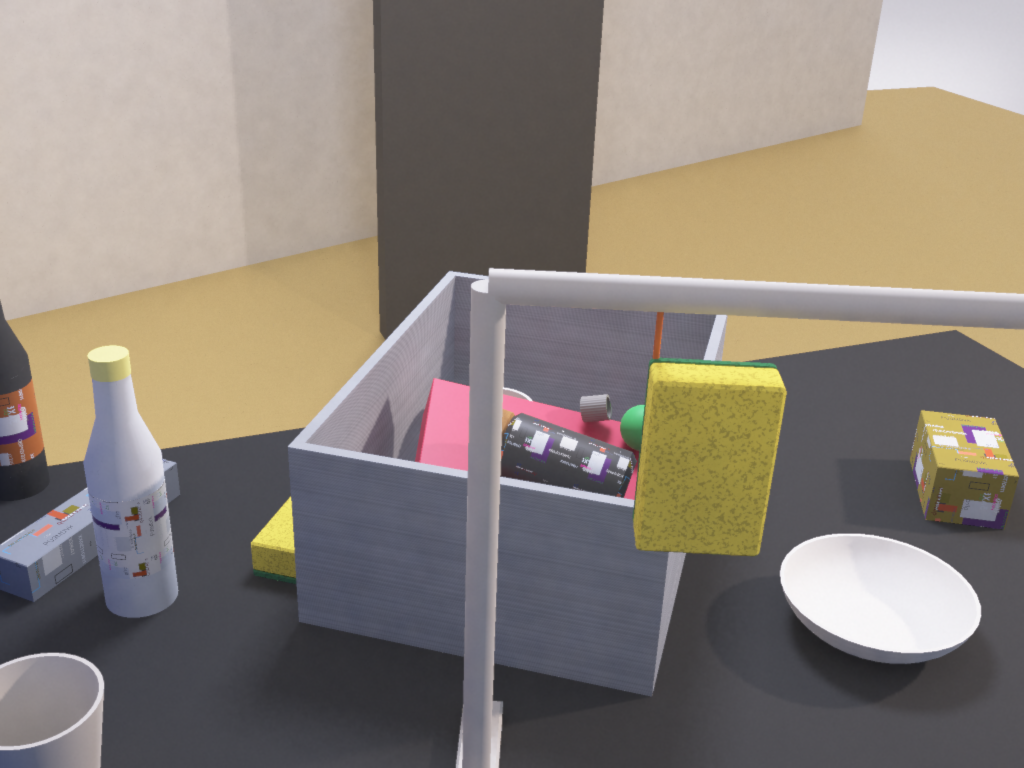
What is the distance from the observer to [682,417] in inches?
24.24

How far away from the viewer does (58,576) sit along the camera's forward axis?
3.218 ft

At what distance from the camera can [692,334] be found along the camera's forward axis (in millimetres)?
1165

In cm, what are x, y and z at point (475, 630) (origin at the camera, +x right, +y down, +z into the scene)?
(-2.3, 15.7, 71.6)

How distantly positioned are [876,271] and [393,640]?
328.6 centimetres

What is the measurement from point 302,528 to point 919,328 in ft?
9.556

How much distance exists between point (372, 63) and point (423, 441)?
3.003m

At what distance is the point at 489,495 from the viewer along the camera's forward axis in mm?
671

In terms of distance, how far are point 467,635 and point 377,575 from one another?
0.200 meters

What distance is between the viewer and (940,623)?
95.9 centimetres

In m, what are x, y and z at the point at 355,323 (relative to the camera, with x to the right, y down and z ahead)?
(-0.462, -0.179, 3.327)

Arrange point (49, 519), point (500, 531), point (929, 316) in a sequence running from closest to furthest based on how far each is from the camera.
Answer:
point (929, 316) < point (500, 531) < point (49, 519)

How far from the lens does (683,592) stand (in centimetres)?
100.4

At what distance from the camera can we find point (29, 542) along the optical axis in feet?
3.194

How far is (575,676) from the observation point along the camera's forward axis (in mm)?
895

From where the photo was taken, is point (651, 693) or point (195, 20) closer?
point (651, 693)

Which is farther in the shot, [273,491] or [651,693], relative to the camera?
[273,491]
